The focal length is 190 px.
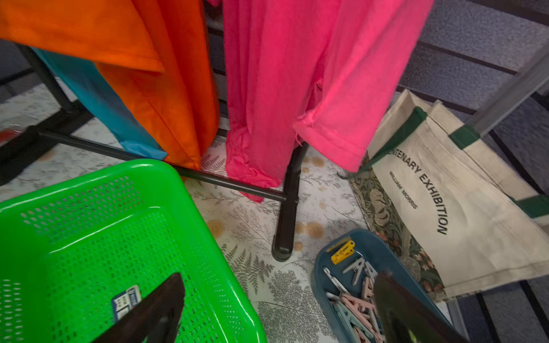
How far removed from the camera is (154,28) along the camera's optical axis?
0.201 metres

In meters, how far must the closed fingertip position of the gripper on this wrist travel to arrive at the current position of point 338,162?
0.110

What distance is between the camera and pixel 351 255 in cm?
40.4

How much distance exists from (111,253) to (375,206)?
0.526 metres

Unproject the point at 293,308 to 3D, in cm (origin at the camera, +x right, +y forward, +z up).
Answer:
(2.9, 33.3, -22.0)

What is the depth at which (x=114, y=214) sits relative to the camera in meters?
0.347

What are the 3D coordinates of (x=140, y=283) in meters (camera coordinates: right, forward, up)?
(-0.217, 0.304, -0.164)

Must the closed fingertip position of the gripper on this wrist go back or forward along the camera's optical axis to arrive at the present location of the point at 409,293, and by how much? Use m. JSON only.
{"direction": "back", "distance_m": 0.025}

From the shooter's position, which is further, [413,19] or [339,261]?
[339,261]

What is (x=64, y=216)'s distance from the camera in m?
0.298

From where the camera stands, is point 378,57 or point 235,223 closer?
point 378,57

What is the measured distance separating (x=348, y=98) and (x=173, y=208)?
13.46 inches

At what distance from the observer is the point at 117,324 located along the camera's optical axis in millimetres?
62

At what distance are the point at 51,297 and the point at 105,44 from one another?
1.124 ft

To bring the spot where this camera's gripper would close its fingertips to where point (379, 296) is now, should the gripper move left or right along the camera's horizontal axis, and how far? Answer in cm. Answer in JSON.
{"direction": "right", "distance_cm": 4.3}

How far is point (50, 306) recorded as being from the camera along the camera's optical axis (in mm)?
269

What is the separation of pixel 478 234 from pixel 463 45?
0.384 metres

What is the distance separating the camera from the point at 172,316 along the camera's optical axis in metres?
0.088

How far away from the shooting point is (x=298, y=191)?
1.475ft

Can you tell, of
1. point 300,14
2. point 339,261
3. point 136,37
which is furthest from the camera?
point 339,261

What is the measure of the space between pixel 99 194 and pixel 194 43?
27.7cm

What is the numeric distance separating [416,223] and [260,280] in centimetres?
29.9

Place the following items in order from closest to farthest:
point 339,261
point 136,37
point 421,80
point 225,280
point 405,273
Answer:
point 136,37 < point 225,280 < point 405,273 < point 339,261 < point 421,80

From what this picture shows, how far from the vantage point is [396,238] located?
390 millimetres

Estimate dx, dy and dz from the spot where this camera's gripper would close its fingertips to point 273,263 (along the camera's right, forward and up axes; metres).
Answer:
(-0.008, 0.278, -0.113)

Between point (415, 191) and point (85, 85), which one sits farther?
point (415, 191)

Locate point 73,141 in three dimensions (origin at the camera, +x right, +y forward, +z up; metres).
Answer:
(-0.452, 0.425, 0.065)
